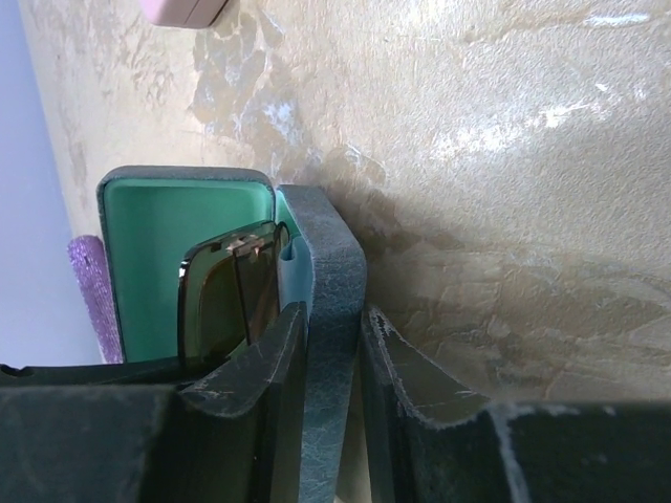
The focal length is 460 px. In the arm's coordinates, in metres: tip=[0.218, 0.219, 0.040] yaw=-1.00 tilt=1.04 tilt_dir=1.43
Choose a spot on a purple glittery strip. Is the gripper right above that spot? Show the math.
Purple glittery strip: pixel (86, 246)
Spot straight below the gripper: (399, 318)
Offset right in the picture: about -0.418 m
Offset up in the picture: about -0.032 m, ignoring height (the point only appears above the landing spot because of the viewpoint)
Picture right, in the arm's axes = (cos(yaw), sin(yaw)) = (cos(-1.00), sin(-1.00)) = (0.540, -0.841)
Picture up, in the arm's axes = (-sin(yaw), cos(yaw)) = (0.841, 0.540)
Move = offset right * picture right + offset up * picture up = -0.418 * (0.540, -0.841) + (-0.032) * (0.841, 0.540) = (-0.253, 0.334) m
Target = tip + move = (0.218, 0.219) + (-0.253, 0.334) = (-0.035, 0.553) m
Length of the move = sqrt((-0.253)^2 + 0.334^2) = 0.419 m
Lined up (within 0.02 m)? 0.419 >= 0.02, so no
